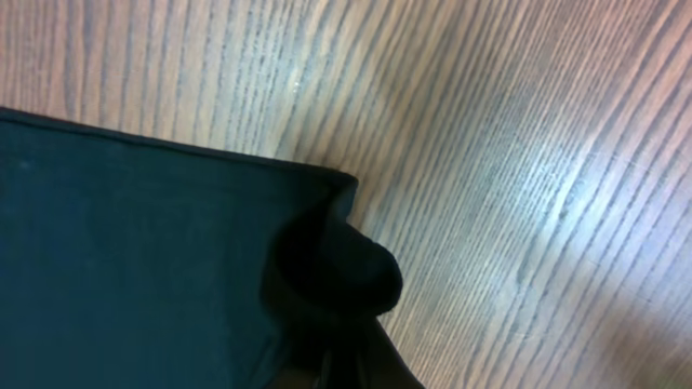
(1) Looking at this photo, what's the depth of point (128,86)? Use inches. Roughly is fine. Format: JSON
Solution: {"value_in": 8}
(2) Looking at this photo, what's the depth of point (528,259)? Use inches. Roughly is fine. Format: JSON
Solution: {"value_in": 8}
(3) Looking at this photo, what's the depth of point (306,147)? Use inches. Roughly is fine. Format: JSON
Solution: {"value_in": 8}
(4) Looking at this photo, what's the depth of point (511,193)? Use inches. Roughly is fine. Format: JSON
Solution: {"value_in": 8}
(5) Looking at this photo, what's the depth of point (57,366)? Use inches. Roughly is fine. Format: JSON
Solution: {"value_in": 10}
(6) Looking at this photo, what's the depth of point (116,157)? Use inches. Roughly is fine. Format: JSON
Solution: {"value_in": 8}
